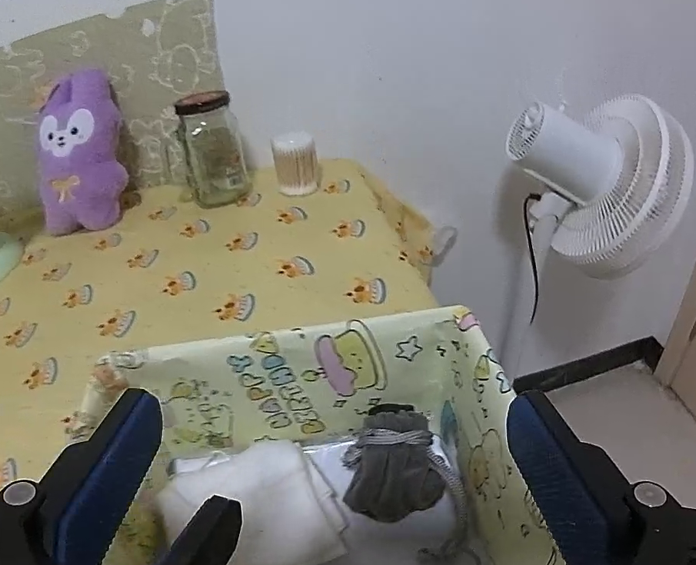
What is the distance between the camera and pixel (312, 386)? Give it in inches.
9.7 in.
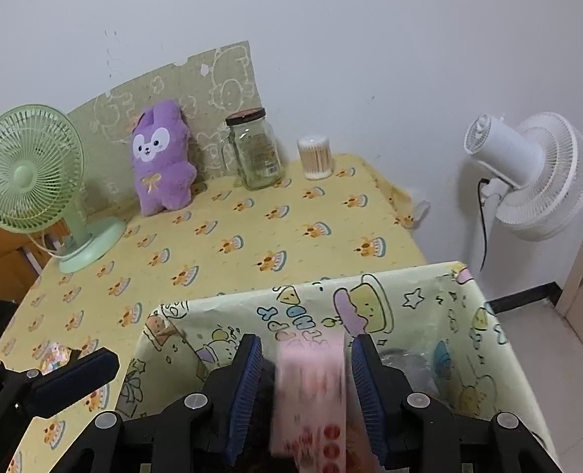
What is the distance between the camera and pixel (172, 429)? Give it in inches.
2.4 in.
